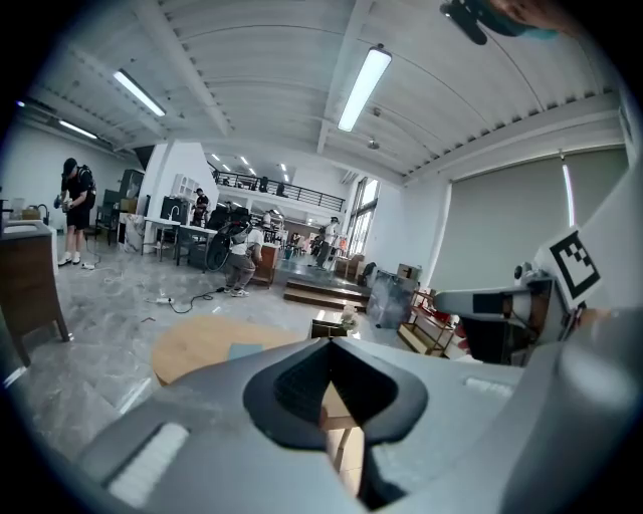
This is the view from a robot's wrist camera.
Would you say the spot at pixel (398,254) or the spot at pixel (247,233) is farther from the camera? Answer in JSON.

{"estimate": "spot at pixel (398,254)"}

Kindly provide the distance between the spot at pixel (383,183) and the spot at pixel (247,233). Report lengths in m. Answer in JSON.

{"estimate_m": 2.75}

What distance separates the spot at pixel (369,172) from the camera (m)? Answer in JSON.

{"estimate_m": 2.62}

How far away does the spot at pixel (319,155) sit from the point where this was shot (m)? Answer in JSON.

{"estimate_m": 2.42}

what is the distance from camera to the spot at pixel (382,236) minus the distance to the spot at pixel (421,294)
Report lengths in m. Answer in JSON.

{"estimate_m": 1.68}

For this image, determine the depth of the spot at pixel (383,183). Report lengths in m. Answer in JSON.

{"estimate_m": 2.85}

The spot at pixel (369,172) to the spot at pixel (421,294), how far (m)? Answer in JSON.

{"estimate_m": 2.36}

